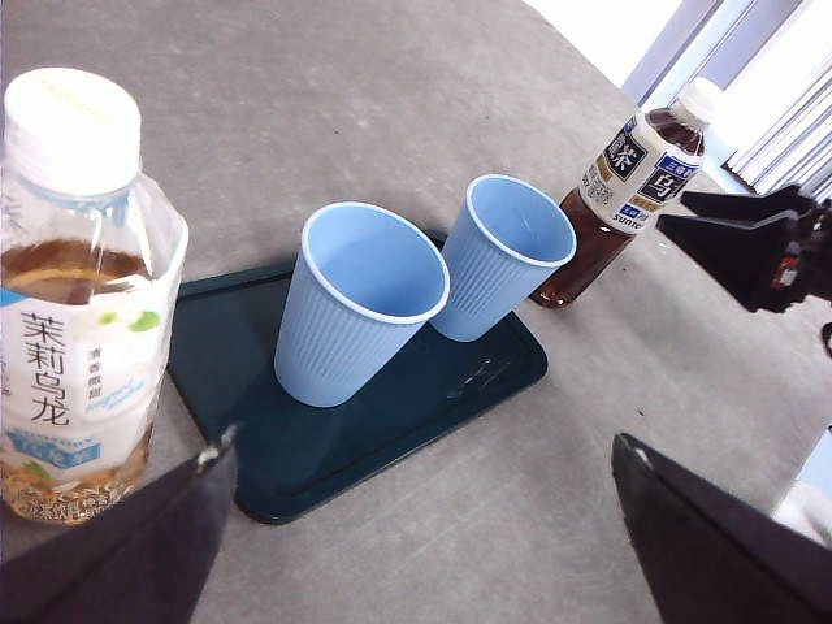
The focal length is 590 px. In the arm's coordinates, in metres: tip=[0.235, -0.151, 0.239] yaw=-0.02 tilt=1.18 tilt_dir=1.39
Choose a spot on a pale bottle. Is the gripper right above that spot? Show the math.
Pale bottle: at (72, 299)
Where the gripper would land: below the picture
Error right in the picture ~ -0.090 m
Error up in the picture ~ 0.051 m
Picture right, in the arm's axes = (cos(yaw), sin(yaw)) = (cos(-0.02), sin(-0.02)) = (1.000, -0.020)
Picture up, in the arm's axes = (-sin(yaw), cos(yaw)) = (0.020, 1.000)
Move = error right * picture right + error up * picture up = -0.090 * (1.000, -0.020) + 0.051 * (0.020, 1.000) = (-0.089, 0.053) m
Target = tip + move = (0.235, -0.151) + (-0.089, 0.053) = (0.146, -0.098) m
Distance to move = sqrt((-0.089)**2 + 0.053**2) = 0.104 m
Lined up (within 0.02 m)? 0.104 >= 0.02, so no
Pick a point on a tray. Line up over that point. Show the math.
Tray: at (390, 429)
Where the gripper would land: below the picture
Error right in the picture ~ 0.055 m
Error up in the picture ~ 0.153 m
Picture right, in the arm's axes = (cos(yaw), sin(yaw)) = (cos(-0.02), sin(-0.02)) = (1.000, -0.020)
Picture up, in the arm's axes = (-sin(yaw), cos(yaw)) = (0.020, 1.000)
Move = error right * picture right + error up * picture up = 0.055 * (1.000, -0.020) + 0.153 * (0.020, 1.000) = (0.058, 0.152) m
Target = tip + move = (0.235, -0.151) + (0.058, 0.152) = (0.293, 0.001) m
Distance to move = sqrt(0.058**2 + 0.152**2) = 0.163 m
Already lined up (within 0.02 m)? 0.163 >= 0.02, so no
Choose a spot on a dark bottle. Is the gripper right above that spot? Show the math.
Dark bottle: at (624, 196)
Where the gripper would land: below the picture
Error right in the picture ~ 0.191 m
Error up in the picture ~ 0.314 m
Picture right, in the arm's axes = (cos(yaw), sin(yaw)) = (cos(-0.02), sin(-0.02)) = (1.000, -0.020)
Picture up, in the arm's axes = (-sin(yaw), cos(yaw)) = (0.020, 1.000)
Move = error right * picture right + error up * picture up = 0.191 * (1.000, -0.020) + 0.314 * (0.020, 1.000) = (0.197, 0.310) m
Target = tip + move = (0.235, -0.151) + (0.197, 0.310) = (0.432, 0.159) m
Distance to move = sqrt(0.197**2 + 0.310**2) = 0.367 m
Lined up (within 0.02 m)? 0.367 >= 0.02, so no
